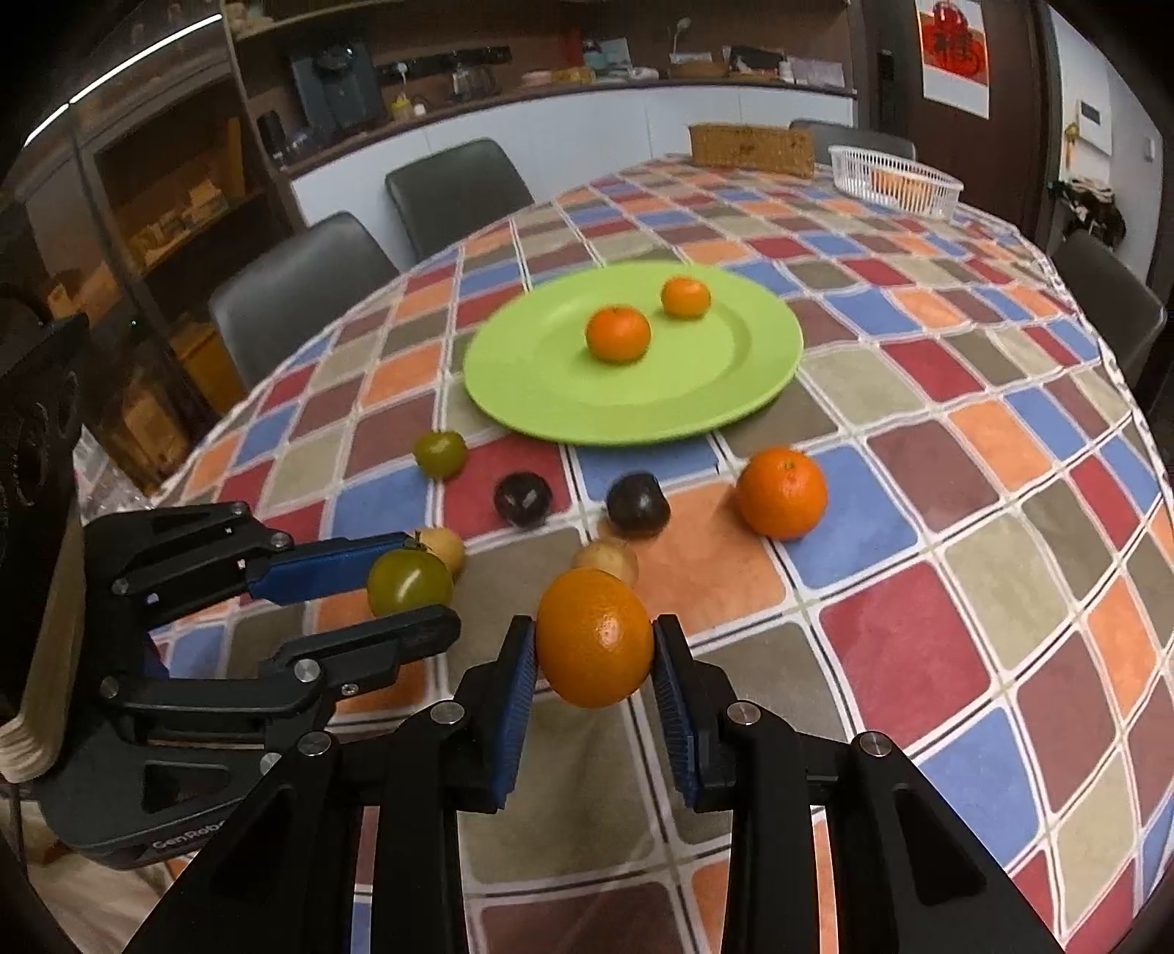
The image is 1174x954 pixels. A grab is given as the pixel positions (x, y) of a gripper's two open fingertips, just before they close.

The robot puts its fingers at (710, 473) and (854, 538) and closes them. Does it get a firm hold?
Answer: Yes

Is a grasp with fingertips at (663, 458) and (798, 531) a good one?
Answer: No

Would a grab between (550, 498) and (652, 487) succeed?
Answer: No

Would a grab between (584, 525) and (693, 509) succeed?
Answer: Yes

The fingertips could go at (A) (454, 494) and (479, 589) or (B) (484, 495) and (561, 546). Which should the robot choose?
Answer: B

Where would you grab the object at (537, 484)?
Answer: [[482, 531], [574, 490]]

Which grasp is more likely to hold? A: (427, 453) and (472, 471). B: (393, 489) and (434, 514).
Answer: A

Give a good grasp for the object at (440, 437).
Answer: [[404, 481], [491, 452]]

